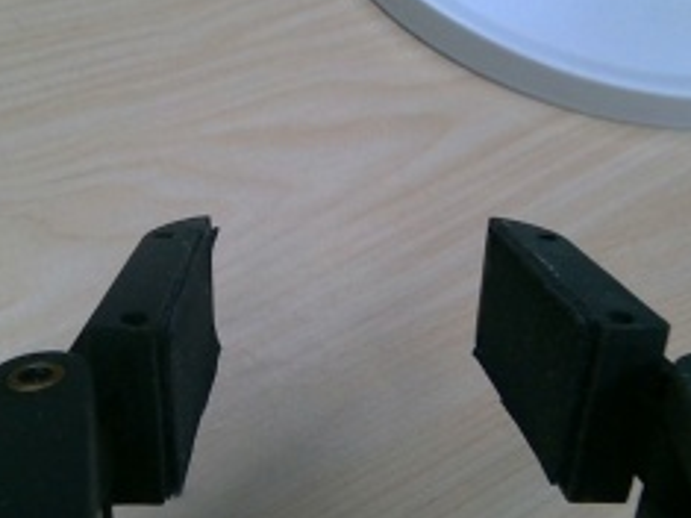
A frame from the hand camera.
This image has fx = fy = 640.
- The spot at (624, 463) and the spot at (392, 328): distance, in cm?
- 7.4 cm
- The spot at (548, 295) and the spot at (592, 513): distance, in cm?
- 7.2 cm
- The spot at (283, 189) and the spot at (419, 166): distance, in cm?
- 3.9 cm
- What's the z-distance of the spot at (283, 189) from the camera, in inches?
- 6.7 in
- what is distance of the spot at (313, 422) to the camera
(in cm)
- 13.6 cm
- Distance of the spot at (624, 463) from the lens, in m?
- 0.083 m
